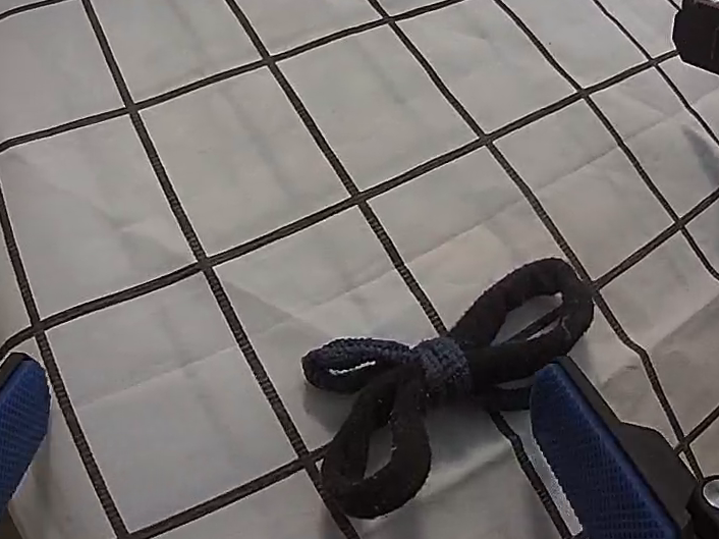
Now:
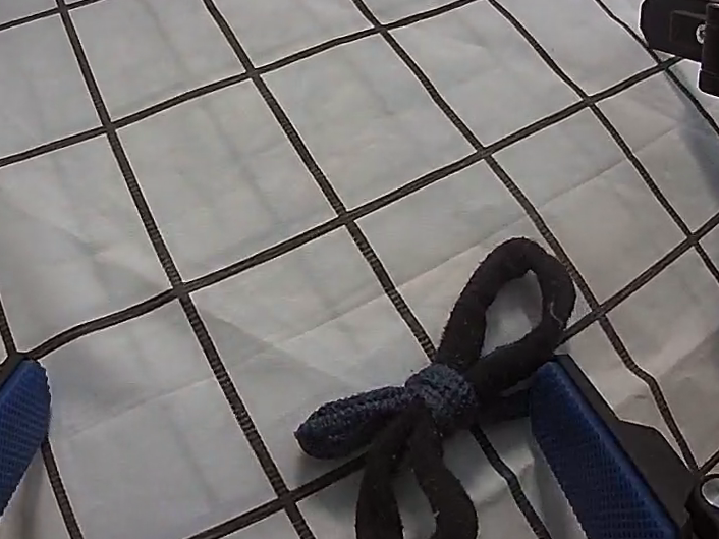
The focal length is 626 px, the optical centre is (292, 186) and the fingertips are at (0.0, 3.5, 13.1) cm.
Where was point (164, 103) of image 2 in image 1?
[185, 87]
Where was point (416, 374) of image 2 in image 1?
[423, 341]
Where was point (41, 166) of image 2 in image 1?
[67, 143]
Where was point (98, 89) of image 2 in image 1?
[120, 71]
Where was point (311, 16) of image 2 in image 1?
[322, 7]
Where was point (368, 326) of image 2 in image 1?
[380, 297]
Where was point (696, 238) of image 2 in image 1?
[682, 223]
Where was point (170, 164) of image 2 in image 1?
[192, 144]
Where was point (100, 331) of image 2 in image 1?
[127, 302]
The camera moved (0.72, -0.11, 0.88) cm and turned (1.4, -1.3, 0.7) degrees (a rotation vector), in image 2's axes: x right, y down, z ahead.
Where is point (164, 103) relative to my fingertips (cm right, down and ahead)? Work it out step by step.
In image 1: (185, 87)
Lens distortion: small
With the camera's turn undone = (185, 87) rotated by (-1.4, 1.3, -0.7) degrees = (199, 104)
Disparity in x = 199 - 164 = 35 px
Pixels from centre = 199 - 292 = -93 px
Depth = (focal length * move right - pixels from centre * move ahead) / disparity = (626 * 0.72 - (-93) * 0.88) / 35 = (450.72 - (-81.84)) / 35 = 532.56 / 35 = 15.2 cm
Right of the camera = (x - centre x) * depth / focal length = (164 - 292) * 15.2 / 626 = -3.1 cm
Down from the camera = (y - centre y) * depth / focal length = (103 - 186) * 15.2 / 626 = -2.0 cm
From the fingertips = (right, down, depth) - fingertips = (-3.1, -2.0, 15.2) - (0.0, 3.5, 13.1) = (-3.1, -5.5, 2.1) cm
Between the fingers? no
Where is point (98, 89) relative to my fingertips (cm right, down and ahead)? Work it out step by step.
In image 1: (120, 71)
Lens distortion: small
With the camera's turn undone = (120, 71) rotated by (-1.4, 1.3, -0.7) degrees = (135, 89)
Disparity in x = 135 - 98 = 37 px
Pixels from centre = 135 - 292 = -157 px
Depth = (focal length * move right - pixels from centre * move ahead) / disparity = (626 * 0.72 - (-157) * 0.88) / 37 = (450.72 - (-138.16)) / 37 = 588.88 / 37 = 15.9 cm
Right of the camera: about -5.1 cm
Down from the camera: about -2.6 cm
From the fingertips = (right, down, depth) - fingertips = (-5.1, -2.6, 15.9) - (0.0, 3.5, 13.1) = (-5.1, -6.1, 2.8) cm
Between the fingers? no
